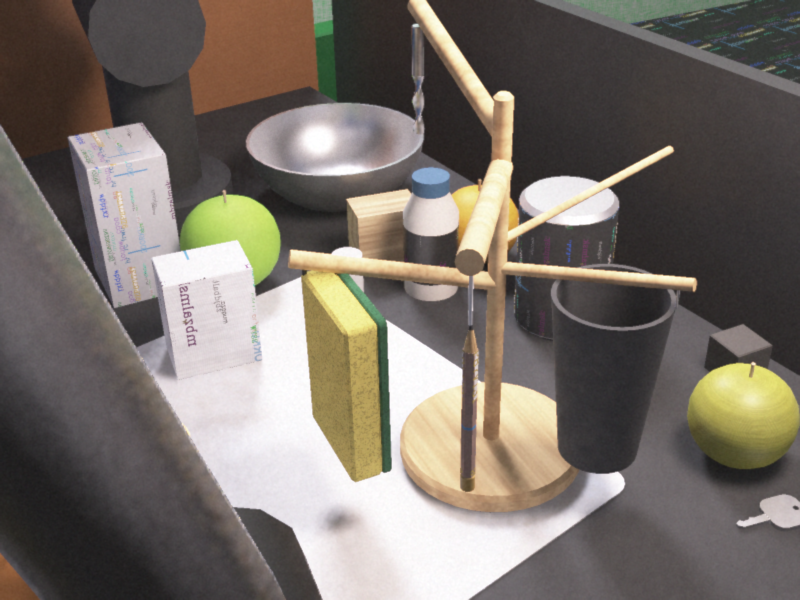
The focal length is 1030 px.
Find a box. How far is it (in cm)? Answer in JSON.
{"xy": [208, 309], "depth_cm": 74.9}
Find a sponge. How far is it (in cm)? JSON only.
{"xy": [348, 372], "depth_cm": 56.8}
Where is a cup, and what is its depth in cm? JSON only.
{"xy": [606, 366], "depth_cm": 57.2}
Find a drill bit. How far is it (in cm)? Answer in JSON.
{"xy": [418, 76], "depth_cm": 64.6}
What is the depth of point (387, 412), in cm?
59.4
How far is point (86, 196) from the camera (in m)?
0.832
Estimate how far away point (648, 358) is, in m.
0.573
